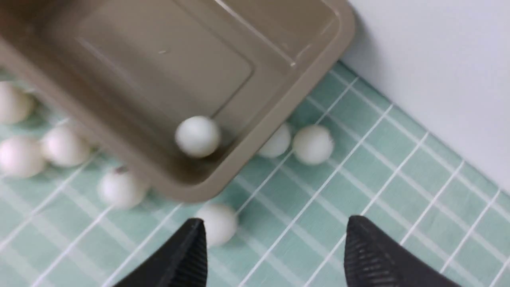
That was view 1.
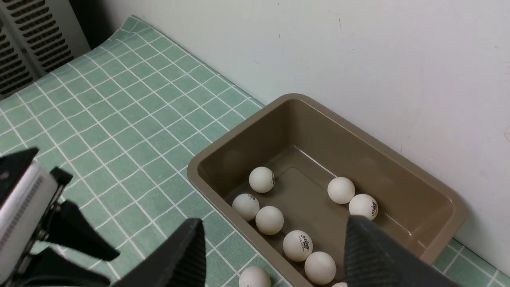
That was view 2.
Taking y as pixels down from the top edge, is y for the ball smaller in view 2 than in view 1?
no
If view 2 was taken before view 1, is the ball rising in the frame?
yes
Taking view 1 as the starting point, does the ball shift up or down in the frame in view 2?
down
